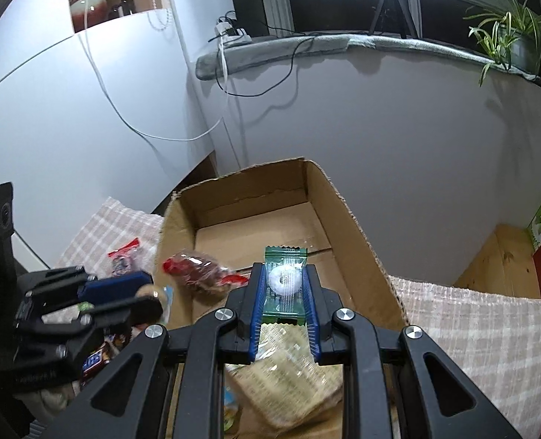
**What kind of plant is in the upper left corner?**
The plant is in the upper right; it has long, narrow green leaves.

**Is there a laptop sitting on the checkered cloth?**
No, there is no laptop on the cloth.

**The open brown cardboard box @ (353,235) vs the green-wrapped white candy @ (285,280), which is nearer the lens?**
the green-wrapped white candy

**Quick check: how far is the open brown cardboard box @ (353,235) from the spot at pixel (455,331)?**
14.0 centimetres

**Work out how far the spot at pixel (425,333) is from the spot at pixel (217,199).**
25.2 centimetres

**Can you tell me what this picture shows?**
A black robotic gripper holds a small green-and-clear packet over an open cardboard box with wrapped items inside, on a table with a checkered cloth.

